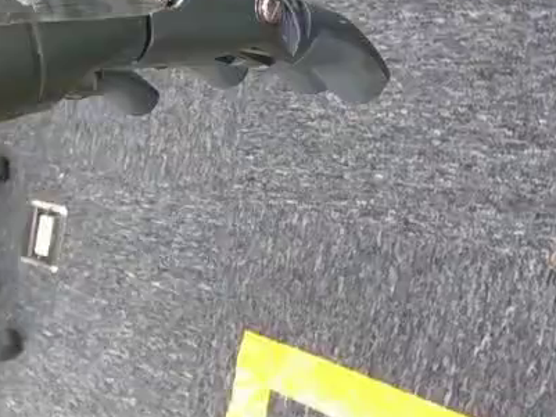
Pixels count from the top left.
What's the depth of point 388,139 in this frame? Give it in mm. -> 613 mm
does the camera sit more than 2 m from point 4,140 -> nope
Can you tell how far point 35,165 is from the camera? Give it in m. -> 0.943 m
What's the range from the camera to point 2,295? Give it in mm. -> 968 mm
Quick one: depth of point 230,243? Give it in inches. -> 27.8 in
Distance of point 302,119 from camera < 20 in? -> nope
